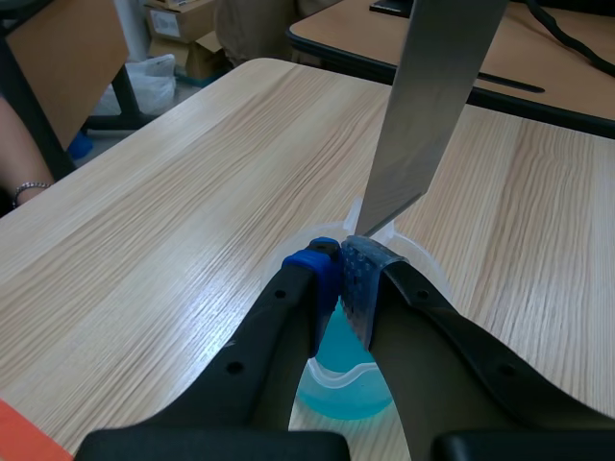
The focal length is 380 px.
Is pixel (x=488, y=121) nearer than 300mm to the camera or not?
Nope
Is pixel (x=562, y=239) nearer than 200mm to the camera or not?
Nope
Is pixel (x=516, y=166) nearer than 800mm to the camera or not?
Yep
Is pixel (x=113, y=328) nearer than 350mm to the camera or not?
Yep
Is pixel (x=392, y=377) nearer than 41mm to the camera or not?
Nope
Is pixel (x=407, y=332) nearer than 50mm to the camera or not?
Nope
Estimate how far from the lens pixel (x=192, y=311) is.
278mm, roughly.
How far apart, point to point, are pixel (x=113, y=328) and pixel (x=516, y=166)?
Somewhere around 415mm.
